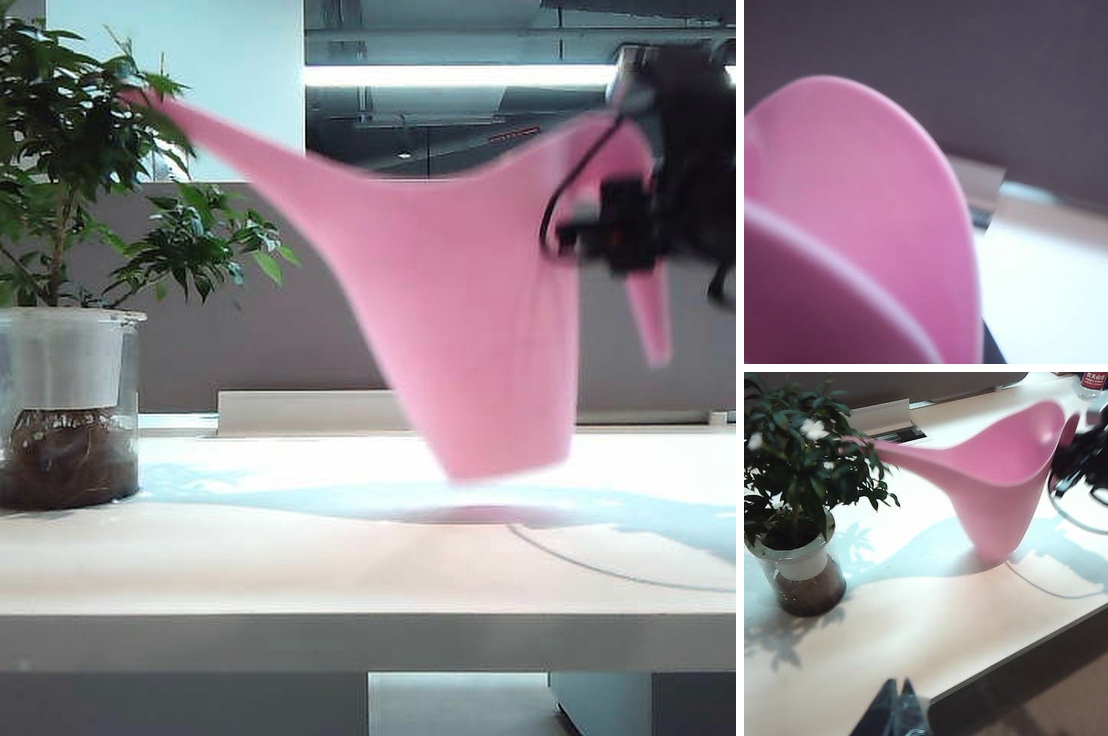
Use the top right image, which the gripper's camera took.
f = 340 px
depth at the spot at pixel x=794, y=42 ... 0.578 meters
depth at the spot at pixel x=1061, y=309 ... 0.379 meters
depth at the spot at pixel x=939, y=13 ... 0.484 meters
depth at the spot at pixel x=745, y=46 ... 0.612 meters
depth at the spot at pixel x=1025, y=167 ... 0.545 meters
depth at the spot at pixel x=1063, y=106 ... 0.484 meters
